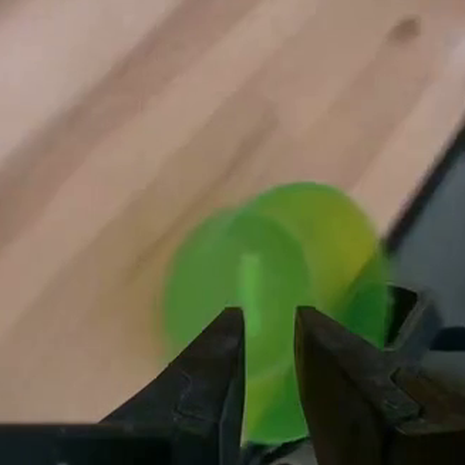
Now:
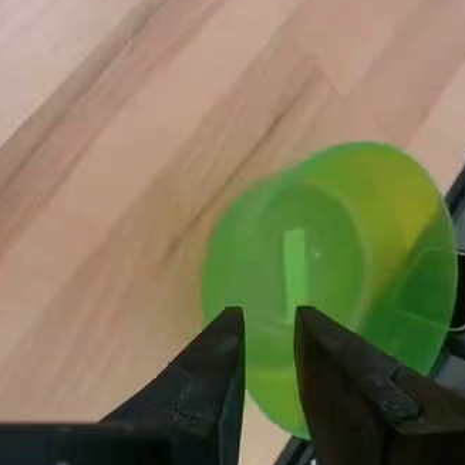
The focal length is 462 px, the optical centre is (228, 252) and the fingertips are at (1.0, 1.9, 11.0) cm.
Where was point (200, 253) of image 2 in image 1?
[164, 271]
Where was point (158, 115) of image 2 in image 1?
[135, 148]
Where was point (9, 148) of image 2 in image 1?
[2, 169]
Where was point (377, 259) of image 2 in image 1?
[323, 286]
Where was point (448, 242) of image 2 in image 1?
[382, 274]
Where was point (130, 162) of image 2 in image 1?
[107, 188]
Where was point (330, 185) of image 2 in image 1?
[282, 218]
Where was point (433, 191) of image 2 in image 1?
[371, 229]
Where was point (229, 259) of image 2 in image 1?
[190, 277]
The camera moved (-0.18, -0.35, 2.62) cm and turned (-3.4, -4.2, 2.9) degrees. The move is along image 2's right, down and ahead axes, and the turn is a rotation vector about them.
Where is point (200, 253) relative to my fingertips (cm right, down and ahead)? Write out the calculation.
Match in image 1: (164, 271)
Lens distortion: small
Without the rotation = (164, 271) rotated by (3.4, 4.2, -2.9) degrees = (199, 246)
Disparity in y = 246 - 253 = -7 px, too small to triangulate
Estimated depth: about 19.6 cm
Right of the camera = (x - centre x) * depth / focal length = (200 - 228) * 19.6 / 462 = -1.2 cm
Down from the camera = (y - centre y) * depth / focal length = (253 - 252) * 19.6 / 462 = 0.0 cm
From the fingertips = (right, down, depth) - fingertips = (-1.2, 0.0, 19.6) - (1.0, 1.9, 11.0) = (-2.2, -1.9, 8.6) cm
Between the fingers? no
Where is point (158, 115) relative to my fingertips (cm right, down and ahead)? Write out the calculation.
Match in image 1: (135, 148)
Lens distortion: small
Without the rotation = (135, 148) rotated by (3.4, 4.2, -2.9) degrees = (163, 124)
Disparity in y = 124 - 115 = 9 px, too small to triangulate
Estimated depth: about 18.0 cm
Right of the camera = (x - centre x) * depth / focal length = (158 - 228) * 18.0 / 462 = -2.7 cm
Down from the camera = (y - centre y) * depth / focal length = (115 - 252) * 18.0 / 462 = -5.3 cm
From the fingertips = (right, down, depth) - fingertips = (-2.7, -5.3, 18.0) - (1.0, 1.9, 11.0) = (-3.7, -7.2, 7.0) cm
Between the fingers? no
